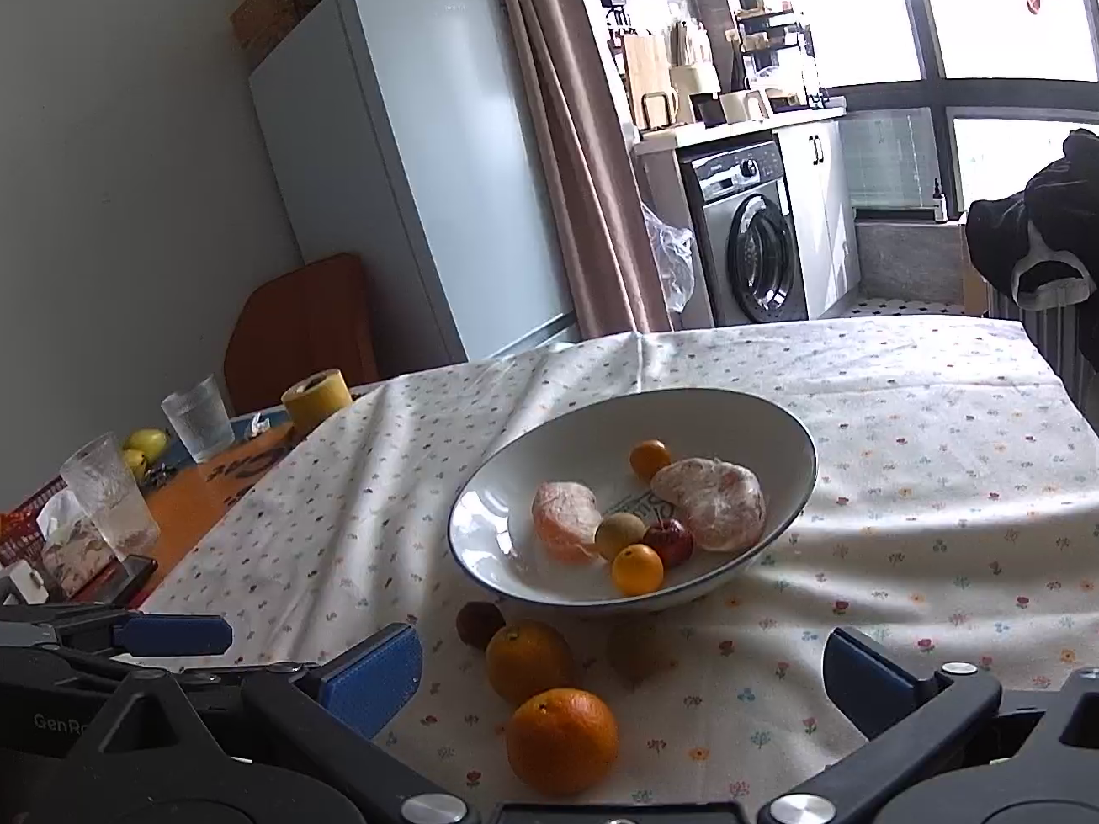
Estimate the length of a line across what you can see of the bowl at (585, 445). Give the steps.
Physical size ≈ 19.5 cm
Edge pixels: (455, 556), (815, 453)
Apparent size = √((815 − 455)² + (556 − 453)²) = 374 px
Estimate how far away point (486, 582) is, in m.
0.287
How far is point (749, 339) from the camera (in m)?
0.574
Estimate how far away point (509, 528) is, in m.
0.369
